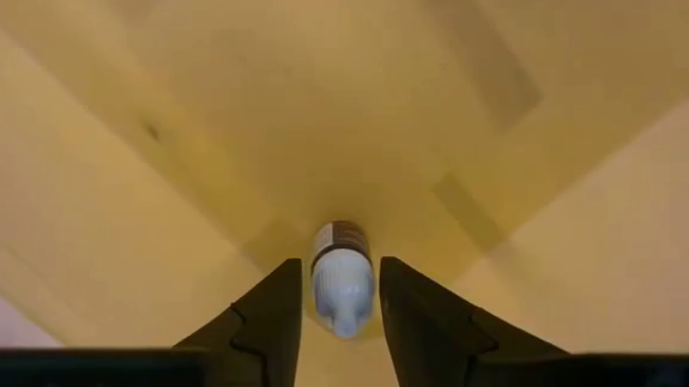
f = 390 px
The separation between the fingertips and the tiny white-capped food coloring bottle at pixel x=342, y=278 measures 0.3 in.
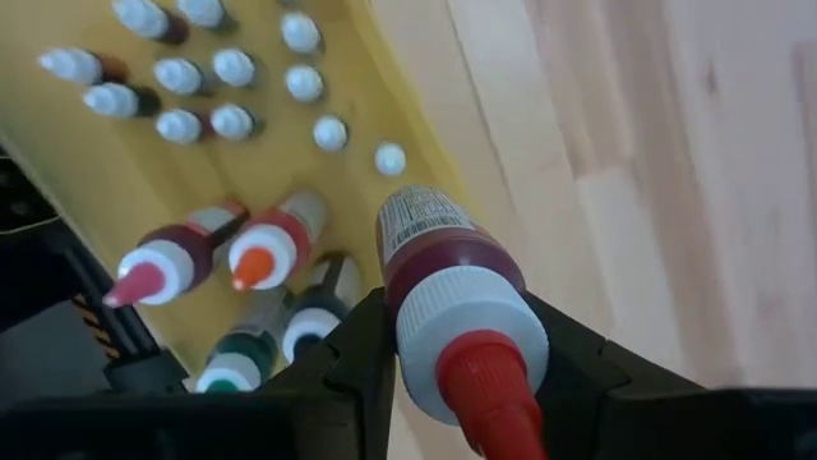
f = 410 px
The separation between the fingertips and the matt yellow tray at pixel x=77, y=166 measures 11.1 in.
